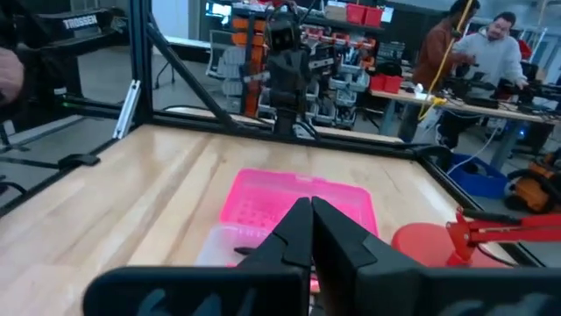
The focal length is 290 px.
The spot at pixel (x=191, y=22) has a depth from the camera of three hundred eighty-seven centimetres.
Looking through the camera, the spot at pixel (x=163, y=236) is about thirty-seven centimetres away.
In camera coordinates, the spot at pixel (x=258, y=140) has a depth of seventy-two centimetres.
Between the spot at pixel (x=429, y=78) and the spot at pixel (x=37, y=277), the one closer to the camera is the spot at pixel (x=37, y=277).
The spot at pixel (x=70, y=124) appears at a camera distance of two hundred fifty-two centimetres.
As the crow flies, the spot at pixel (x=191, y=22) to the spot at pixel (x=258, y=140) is three hundred eighty-three centimetres.
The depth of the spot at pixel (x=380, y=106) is two hundred forty-six centimetres.
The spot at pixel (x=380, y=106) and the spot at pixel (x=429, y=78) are forty-three centimetres apart.
